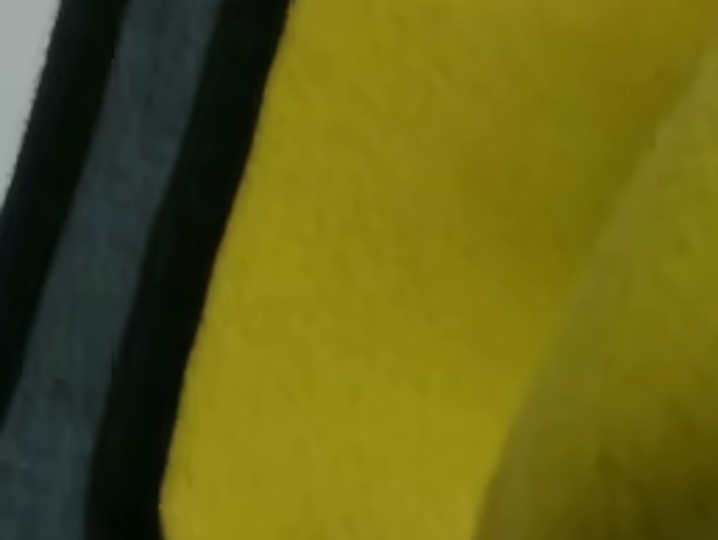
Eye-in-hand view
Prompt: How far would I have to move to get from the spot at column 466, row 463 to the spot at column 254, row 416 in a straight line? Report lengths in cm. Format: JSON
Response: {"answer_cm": 2.7}

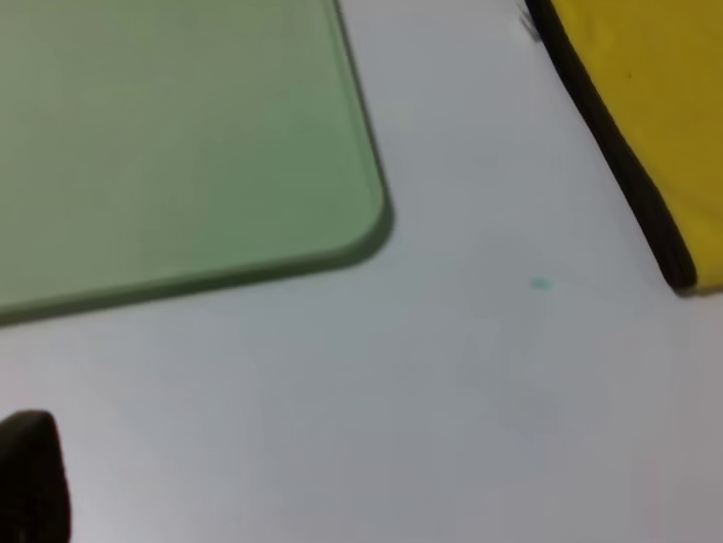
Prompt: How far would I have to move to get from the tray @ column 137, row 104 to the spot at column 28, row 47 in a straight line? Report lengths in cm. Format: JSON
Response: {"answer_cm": 8.2}

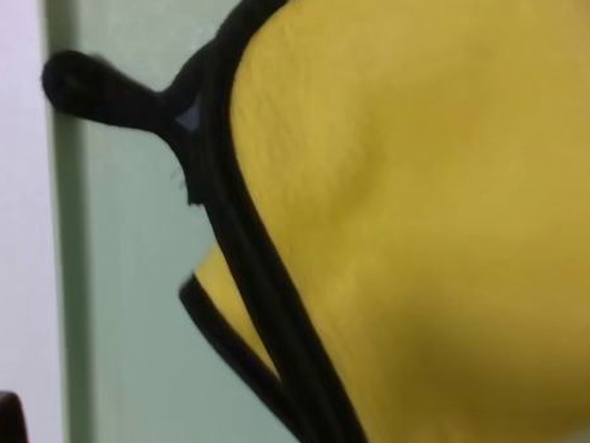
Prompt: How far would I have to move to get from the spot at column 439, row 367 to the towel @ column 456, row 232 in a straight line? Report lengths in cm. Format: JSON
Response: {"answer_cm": 4.3}

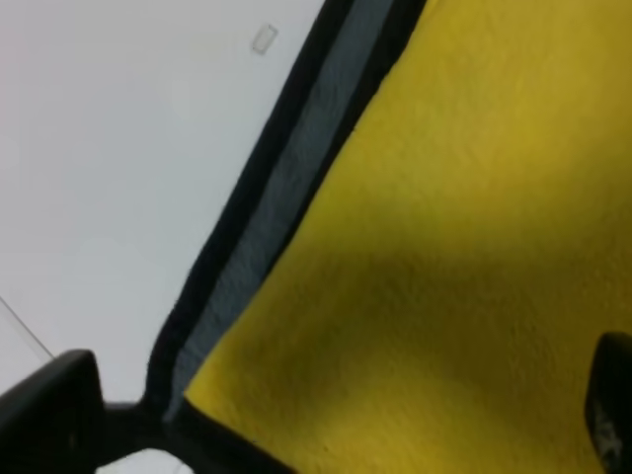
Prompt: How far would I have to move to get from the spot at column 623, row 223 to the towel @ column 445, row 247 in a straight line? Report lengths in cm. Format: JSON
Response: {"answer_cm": 4.4}

